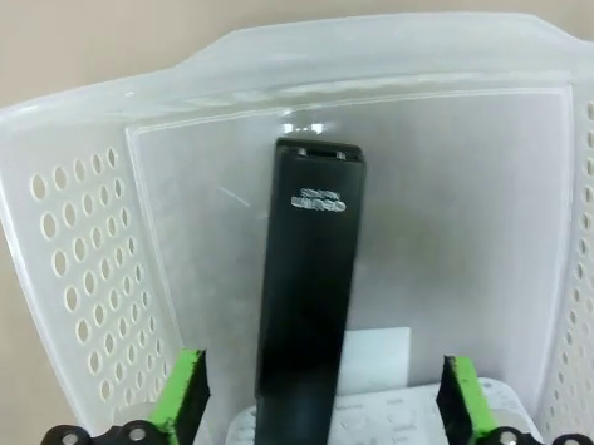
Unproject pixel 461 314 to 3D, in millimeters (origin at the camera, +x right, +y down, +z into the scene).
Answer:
(78, 43, 203)

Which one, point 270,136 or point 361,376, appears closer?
point 270,136

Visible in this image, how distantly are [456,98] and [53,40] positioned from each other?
0.566 feet

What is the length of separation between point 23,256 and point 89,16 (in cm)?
10.9

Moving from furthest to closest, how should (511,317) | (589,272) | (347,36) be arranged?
(511,317), (589,272), (347,36)

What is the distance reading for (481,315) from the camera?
0.667ft

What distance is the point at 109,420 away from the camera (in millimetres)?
145

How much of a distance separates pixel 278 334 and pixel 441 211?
3.40 inches

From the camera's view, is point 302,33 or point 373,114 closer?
point 302,33

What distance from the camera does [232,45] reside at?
9.9 cm

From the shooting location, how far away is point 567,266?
7.38 inches

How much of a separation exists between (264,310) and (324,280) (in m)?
0.024

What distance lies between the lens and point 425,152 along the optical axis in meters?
0.180

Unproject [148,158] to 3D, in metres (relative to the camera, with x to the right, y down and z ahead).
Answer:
(-0.062, -0.027, 0.182)

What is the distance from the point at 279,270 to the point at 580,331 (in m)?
0.139

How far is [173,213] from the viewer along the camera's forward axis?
0.189m

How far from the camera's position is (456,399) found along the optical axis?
0.431 ft

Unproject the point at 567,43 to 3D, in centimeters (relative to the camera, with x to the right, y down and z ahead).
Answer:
(7.0, -4.6, 9.7)

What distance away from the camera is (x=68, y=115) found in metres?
0.115

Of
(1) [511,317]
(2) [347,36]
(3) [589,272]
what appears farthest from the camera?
(1) [511,317]

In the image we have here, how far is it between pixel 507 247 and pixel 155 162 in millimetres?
160

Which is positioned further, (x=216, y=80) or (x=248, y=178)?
(x=248, y=178)

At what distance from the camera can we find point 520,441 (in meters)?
0.103
